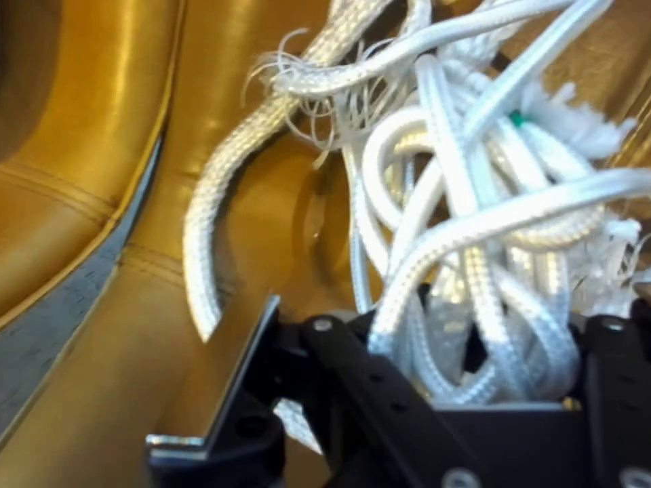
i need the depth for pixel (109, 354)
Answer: around 0.244 m
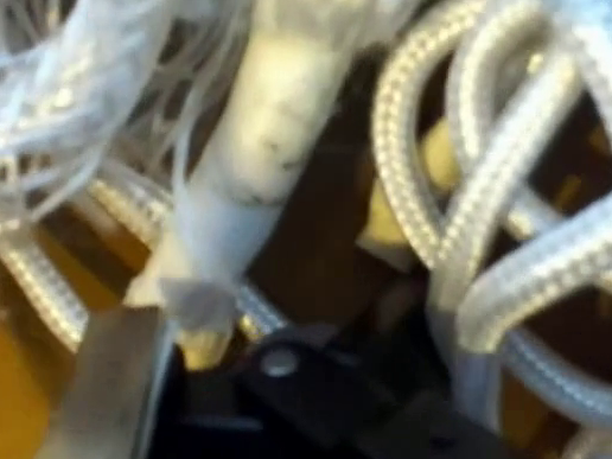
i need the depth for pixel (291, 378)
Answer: around 0.111 m
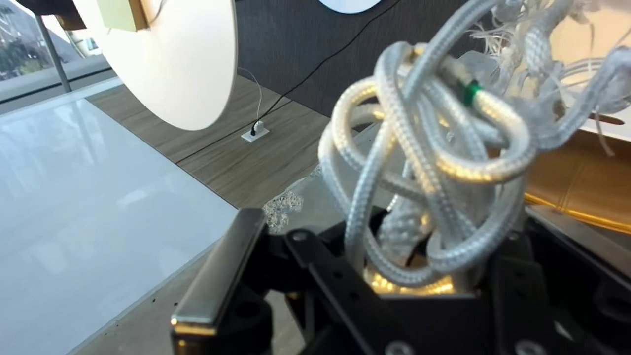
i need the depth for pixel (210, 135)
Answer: around 2.118 m
